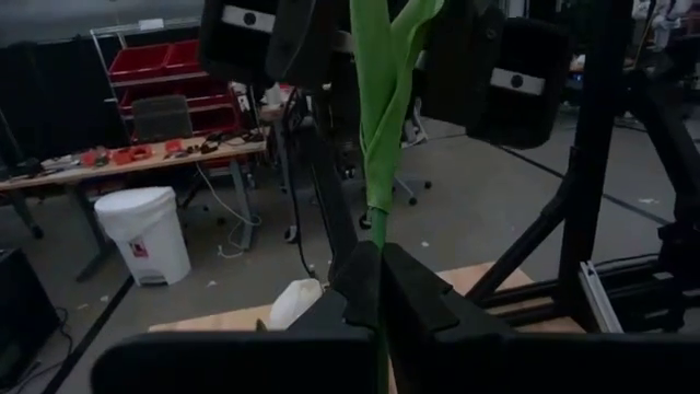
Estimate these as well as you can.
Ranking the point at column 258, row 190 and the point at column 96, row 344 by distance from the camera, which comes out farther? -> the point at column 258, row 190
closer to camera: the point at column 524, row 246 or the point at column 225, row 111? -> the point at column 524, row 246
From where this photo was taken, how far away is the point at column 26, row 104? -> 3.36 m
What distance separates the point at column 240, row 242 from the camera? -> 2.76 m
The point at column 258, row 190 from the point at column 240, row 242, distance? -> 1.07 m
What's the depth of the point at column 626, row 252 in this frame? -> 2.14 m
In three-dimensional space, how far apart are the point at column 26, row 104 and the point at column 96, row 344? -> 2.84 m
